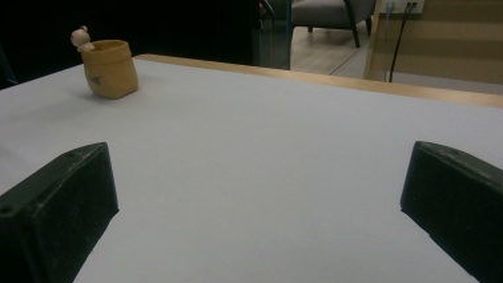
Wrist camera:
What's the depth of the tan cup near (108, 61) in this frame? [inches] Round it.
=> Estimated at 17 inches.
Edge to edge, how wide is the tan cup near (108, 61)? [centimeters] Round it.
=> The tan cup near (108, 61): about 8 centimeters.
